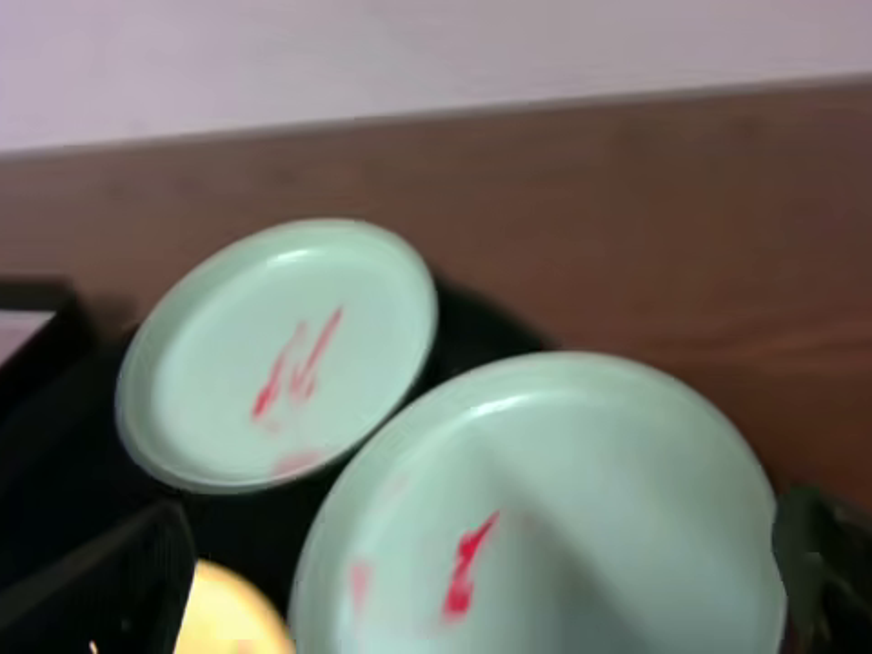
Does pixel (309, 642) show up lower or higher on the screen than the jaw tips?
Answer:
In the shot, pixel (309, 642) appears lower than the jaw tips.
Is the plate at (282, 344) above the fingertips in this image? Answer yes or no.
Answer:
Yes.
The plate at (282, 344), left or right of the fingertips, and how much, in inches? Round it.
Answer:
The lateral move that lines the hand up with the plate at (282, 344) is 4 in to the left.
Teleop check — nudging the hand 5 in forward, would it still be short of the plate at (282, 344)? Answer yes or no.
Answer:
yes
